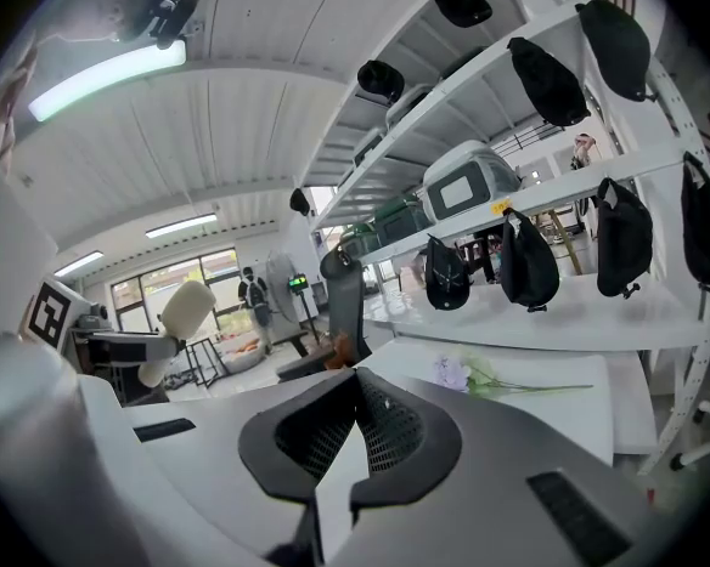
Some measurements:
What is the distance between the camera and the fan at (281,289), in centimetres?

174.6

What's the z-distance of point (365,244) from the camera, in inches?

45.0

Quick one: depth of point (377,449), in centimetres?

7.3

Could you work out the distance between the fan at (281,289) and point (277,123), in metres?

1.942

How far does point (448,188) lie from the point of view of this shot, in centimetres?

58.1

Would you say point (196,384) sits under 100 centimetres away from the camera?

no

